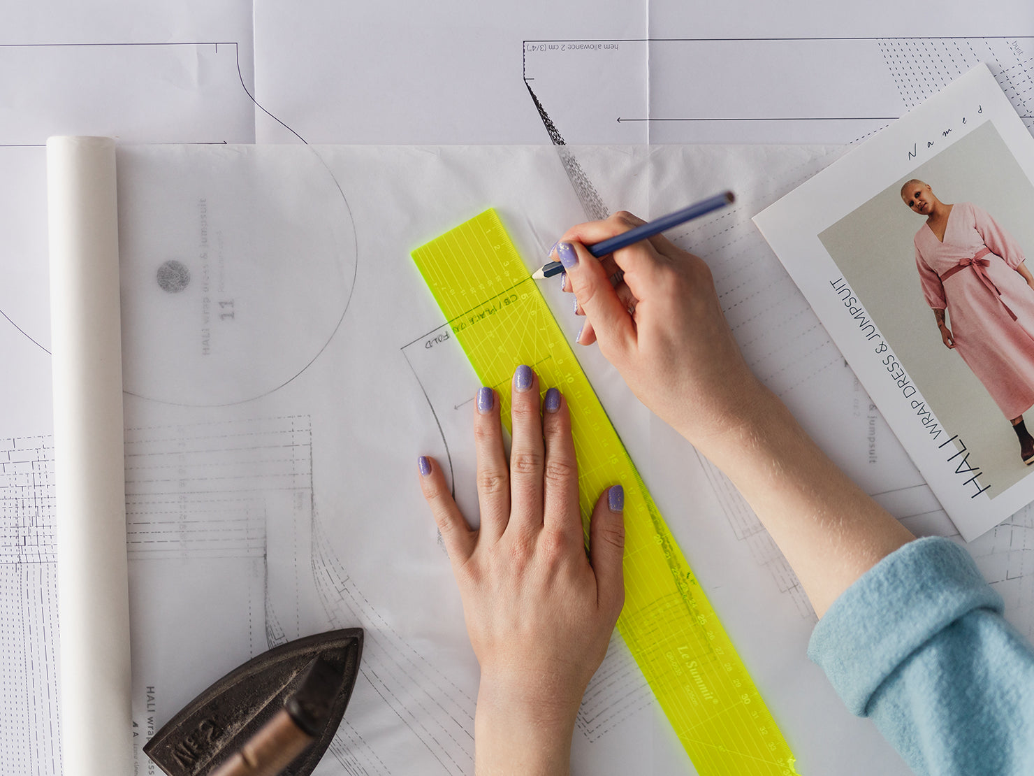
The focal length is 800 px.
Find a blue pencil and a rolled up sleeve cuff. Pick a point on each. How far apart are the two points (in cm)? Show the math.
Blue pencil: pixel (645, 231), depth ≈ 47.7 cm
Rolled up sleeve cuff: pixel (894, 616), depth ≈ 45.7 cm
Gap across the image ≈ 26.2 cm
Depth gap = 47.7 - 45.7 = 2.0 cm
Straight-line distance = √(gap across the image² + depth gap²) = √(26.2² + 2.0²) = 26.3 cm
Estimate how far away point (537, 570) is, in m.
0.507
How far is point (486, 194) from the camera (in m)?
0.527
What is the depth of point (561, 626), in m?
0.500
